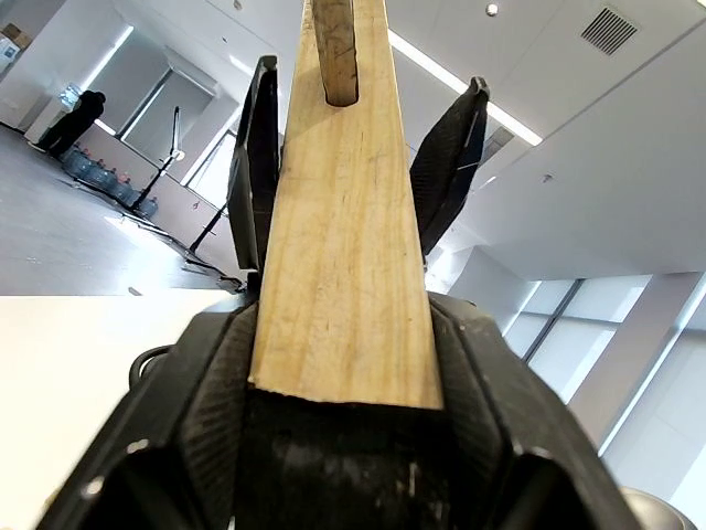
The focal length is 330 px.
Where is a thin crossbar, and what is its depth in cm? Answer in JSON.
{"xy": [333, 50], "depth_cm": 10.6}
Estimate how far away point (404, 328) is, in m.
0.077
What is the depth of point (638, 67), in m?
1.536
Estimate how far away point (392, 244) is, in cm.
9.0
